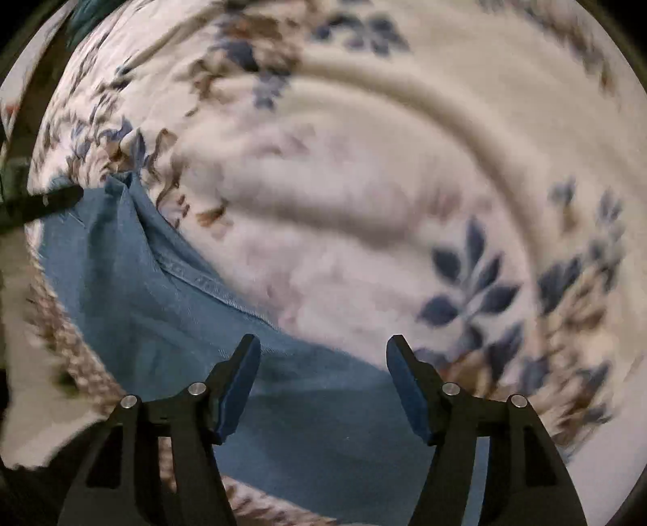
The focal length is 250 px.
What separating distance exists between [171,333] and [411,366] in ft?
0.545

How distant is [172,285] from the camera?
0.161m

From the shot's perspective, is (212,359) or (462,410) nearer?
(462,410)

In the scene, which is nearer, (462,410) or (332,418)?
(462,410)

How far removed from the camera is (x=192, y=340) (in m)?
0.159

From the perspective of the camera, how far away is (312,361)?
14.4 centimetres

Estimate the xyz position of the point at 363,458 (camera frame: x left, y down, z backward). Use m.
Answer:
(-0.029, 0.127, -0.139)

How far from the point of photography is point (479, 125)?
0.088 metres

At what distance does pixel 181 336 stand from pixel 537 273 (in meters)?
0.233

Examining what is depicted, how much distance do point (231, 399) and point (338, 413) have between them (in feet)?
0.291

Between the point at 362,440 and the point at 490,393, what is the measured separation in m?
0.088

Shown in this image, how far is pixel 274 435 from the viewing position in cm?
14.6

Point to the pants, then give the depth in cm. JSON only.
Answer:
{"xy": [170, 307], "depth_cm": 16.1}

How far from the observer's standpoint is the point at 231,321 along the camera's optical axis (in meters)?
0.153

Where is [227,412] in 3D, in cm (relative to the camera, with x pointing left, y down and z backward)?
(3.2, 4.7, -7.2)

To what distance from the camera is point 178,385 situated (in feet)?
0.509

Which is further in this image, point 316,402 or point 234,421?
point 316,402

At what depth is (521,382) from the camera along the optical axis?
0.104 metres
